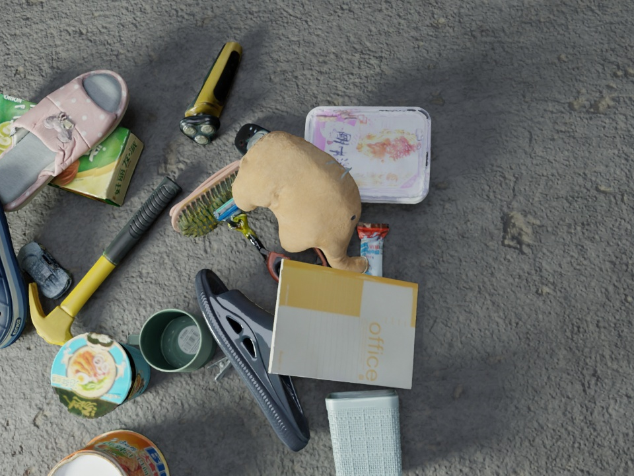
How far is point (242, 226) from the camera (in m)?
0.854
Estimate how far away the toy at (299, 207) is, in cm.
79.8
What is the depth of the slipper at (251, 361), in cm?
80.7
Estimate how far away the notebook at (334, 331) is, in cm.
78.9
